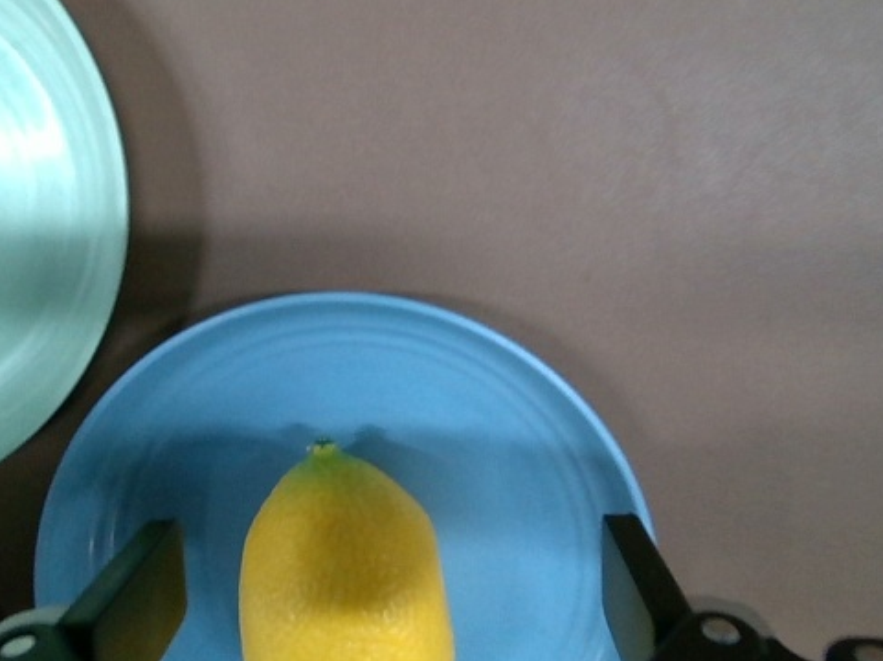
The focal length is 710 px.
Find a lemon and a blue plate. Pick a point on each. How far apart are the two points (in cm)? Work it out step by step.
Lemon: at (346, 581), depth ≈ 18.3 cm
Blue plate: at (456, 375), depth ≈ 22.4 cm
Gap in the image plane ≈ 5.5 cm
Depth gap = 22.4 − 18.3 = 4.1 cm
Total distance = √(gap in the image plane² + depth gap²) = √(5.5² + 4.1²) = 6.9 cm
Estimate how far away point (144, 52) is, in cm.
23.1
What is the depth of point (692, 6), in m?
0.23
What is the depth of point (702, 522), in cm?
24.2
